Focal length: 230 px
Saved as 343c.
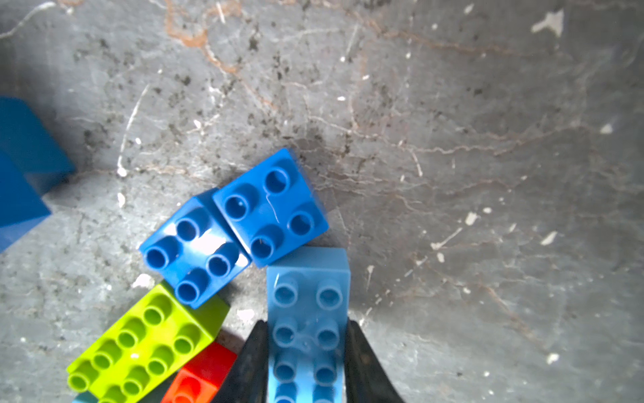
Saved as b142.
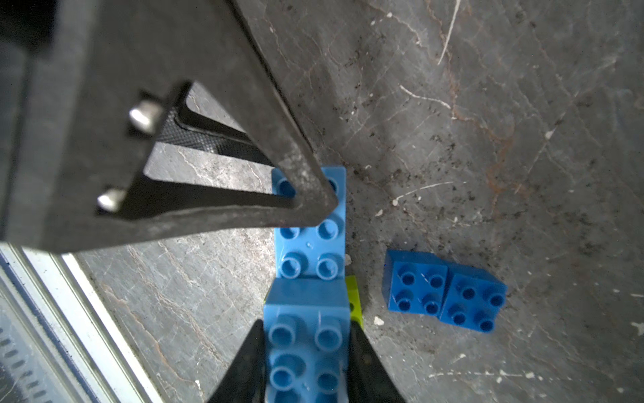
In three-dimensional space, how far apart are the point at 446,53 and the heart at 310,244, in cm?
13 cm
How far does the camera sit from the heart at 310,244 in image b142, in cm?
10 cm
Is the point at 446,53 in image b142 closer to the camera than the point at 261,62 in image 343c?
No
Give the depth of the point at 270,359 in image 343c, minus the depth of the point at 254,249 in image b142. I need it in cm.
-7 cm
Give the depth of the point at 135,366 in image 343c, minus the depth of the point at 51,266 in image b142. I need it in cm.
-9 cm
